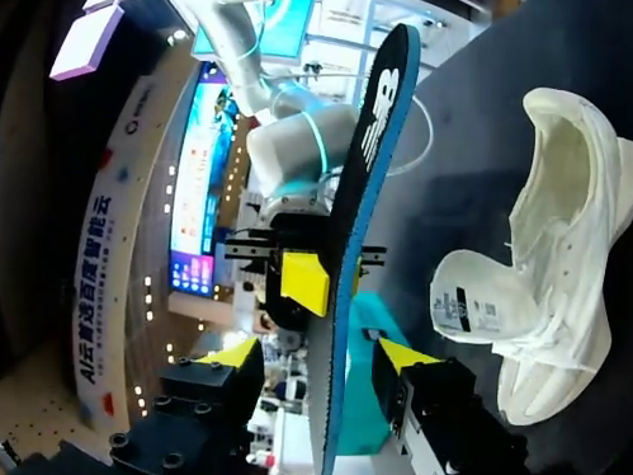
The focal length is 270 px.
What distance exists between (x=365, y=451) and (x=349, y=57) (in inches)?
168.23

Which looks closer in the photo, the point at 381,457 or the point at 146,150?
the point at 381,457

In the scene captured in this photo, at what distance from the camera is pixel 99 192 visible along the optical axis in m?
4.039

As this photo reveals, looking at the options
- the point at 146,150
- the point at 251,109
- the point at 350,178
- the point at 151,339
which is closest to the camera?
the point at 350,178

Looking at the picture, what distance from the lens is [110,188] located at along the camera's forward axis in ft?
13.382

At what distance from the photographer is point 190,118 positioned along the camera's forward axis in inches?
212.05

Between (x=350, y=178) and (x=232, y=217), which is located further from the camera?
(x=232, y=217)

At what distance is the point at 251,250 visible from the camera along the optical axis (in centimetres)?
21.6

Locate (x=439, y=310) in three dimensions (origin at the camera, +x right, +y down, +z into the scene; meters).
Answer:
(0.075, 0.045, 0.148)

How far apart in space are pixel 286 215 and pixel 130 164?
5.463 metres

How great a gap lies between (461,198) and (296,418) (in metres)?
1.430

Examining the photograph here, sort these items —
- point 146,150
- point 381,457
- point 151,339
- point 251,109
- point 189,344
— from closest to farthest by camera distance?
point 381,457, point 251,109, point 146,150, point 151,339, point 189,344

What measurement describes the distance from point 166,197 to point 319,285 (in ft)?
21.809

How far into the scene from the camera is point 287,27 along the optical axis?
1.184 metres

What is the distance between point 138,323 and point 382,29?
283.34 inches

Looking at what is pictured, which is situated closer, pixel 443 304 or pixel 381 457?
pixel 443 304

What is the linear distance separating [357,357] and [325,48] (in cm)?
409.1

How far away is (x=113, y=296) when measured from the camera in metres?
4.113

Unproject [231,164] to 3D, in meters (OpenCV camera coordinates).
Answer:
(-1.968, -1.688, 5.847)

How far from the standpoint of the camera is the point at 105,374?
370.4cm

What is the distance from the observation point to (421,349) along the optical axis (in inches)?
17.55

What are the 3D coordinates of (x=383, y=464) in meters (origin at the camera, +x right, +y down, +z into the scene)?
(0.147, 0.500, 0.421)

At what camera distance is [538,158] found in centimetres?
15.9
